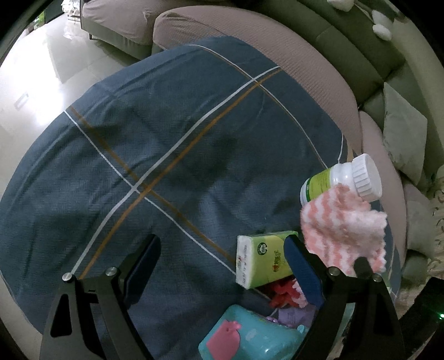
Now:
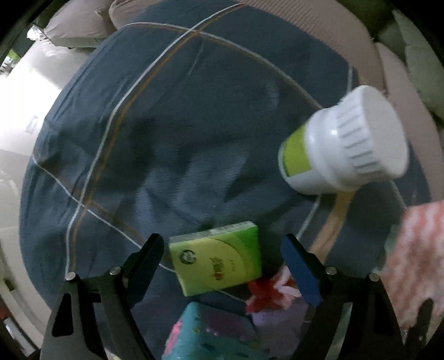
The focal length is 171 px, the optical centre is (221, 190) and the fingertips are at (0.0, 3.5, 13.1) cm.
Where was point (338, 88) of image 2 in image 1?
[335, 152]
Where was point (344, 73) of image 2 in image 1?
[339, 141]
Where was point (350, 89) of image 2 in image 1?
[341, 153]
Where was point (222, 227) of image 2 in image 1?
[275, 232]
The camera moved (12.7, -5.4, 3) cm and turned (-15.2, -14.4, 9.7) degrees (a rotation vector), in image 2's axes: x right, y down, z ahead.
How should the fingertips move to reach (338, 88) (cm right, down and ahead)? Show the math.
Same point in image 1: (335, 152)
Lens distortion: too large to triangulate
Depth ≈ 13.9 cm
Right of the camera ≈ 14.0 cm
Down from the camera ≈ -12.2 cm
From the fingertips = (right, down, depth) - fingertips = (14.0, -12.2, 13.9) - (0.0, 3.5, 13.1) = (14.0, -15.7, 0.8) cm
Between the fingers? no
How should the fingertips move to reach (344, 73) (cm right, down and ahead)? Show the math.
Same point in image 1: (339, 141)
Lens distortion: too large to triangulate
Depth ≈ 14.1 cm
Right of the camera ≈ 16.5 cm
Down from the camera ≈ -15.8 cm
From the fingertips = (right, down, depth) - fingertips = (16.5, -15.8, 14.1) - (0.0, 3.5, 13.1) = (16.5, -19.3, 1.0) cm
Between the fingers? no
